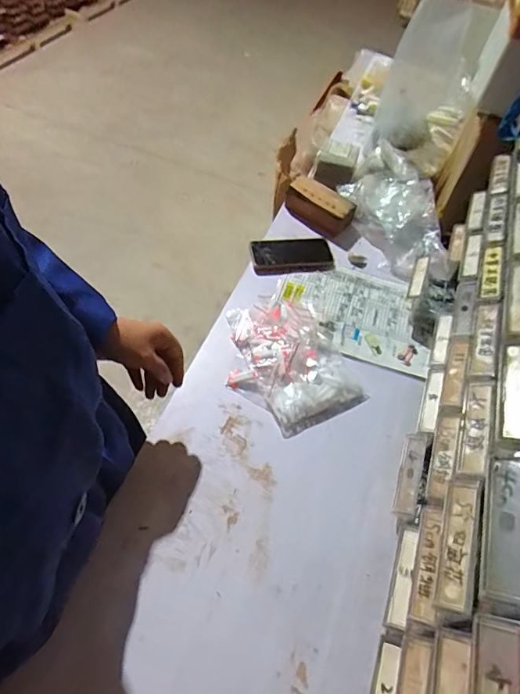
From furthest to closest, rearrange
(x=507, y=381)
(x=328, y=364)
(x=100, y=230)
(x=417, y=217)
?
(x=100, y=230) > (x=417, y=217) > (x=328, y=364) > (x=507, y=381)

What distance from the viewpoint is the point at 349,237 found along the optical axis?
91.7cm

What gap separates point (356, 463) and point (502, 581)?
33.6 centimetres

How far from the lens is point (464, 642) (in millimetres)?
333

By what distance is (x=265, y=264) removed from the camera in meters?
0.848

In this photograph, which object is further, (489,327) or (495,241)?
(495,241)

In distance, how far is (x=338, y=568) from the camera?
0.549 metres

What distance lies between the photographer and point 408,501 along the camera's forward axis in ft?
1.793

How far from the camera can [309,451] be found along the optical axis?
0.641m

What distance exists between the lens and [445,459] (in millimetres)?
509

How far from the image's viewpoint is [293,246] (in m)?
0.872

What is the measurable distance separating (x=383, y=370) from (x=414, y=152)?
0.517 meters

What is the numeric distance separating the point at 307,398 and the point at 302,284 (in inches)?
10.12

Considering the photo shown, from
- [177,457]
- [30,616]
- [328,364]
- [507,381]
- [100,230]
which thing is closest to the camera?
[30,616]

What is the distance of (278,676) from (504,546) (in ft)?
1.044

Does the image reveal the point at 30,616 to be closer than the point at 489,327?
Yes

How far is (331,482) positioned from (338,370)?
0.184 m

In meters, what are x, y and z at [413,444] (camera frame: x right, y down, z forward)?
(0.210, 0.134, 0.601)

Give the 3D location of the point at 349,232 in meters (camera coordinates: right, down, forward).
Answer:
(0.186, -0.237, 0.920)

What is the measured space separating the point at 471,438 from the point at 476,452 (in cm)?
1.8

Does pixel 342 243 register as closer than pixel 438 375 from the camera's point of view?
No

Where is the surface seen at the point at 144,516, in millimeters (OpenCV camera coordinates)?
(-151, 222, 560)

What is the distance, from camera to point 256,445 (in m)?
0.637
